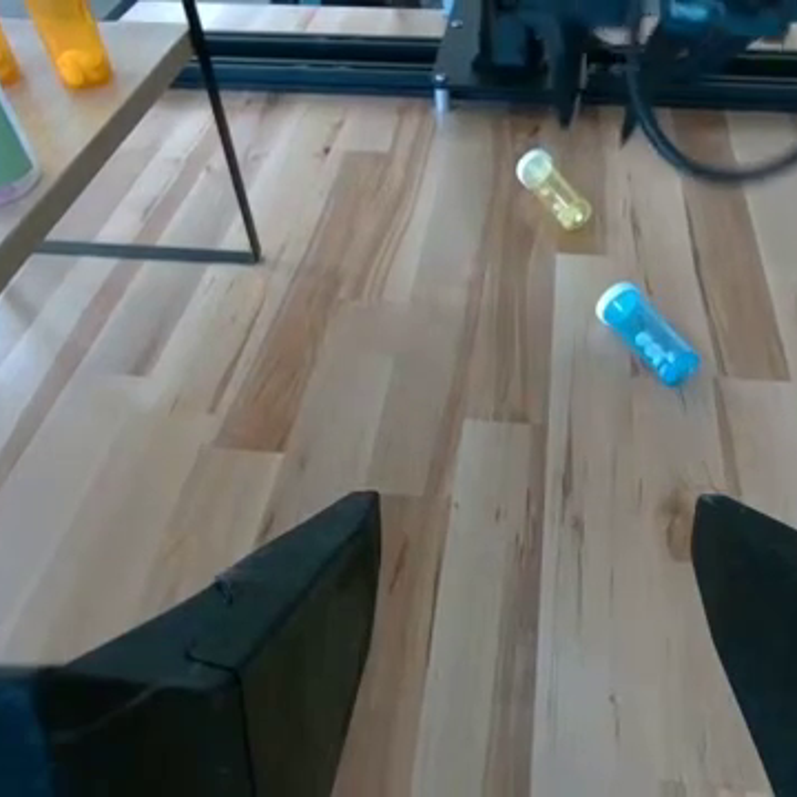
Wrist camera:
Question: Is the small blue bottle at (625, 311) positioned to the left or right of the gripper in this frame?
Answer: right

Question: Would the gripper still be short of the small yellow bottle at (536, 169) after advancing 0.2 meters in the direction it points?
Answer: yep

Question: How much up-down offset separates the small yellow bottle at (536, 169) from the TCP's approach line in the tool frame? Measure in meters.
Answer: up by 0.039 meters

Question: how far forward along the approach axis is the small blue bottle at (625, 311) relative to the finger tips
Measure in meters.
Answer: 0.304 meters

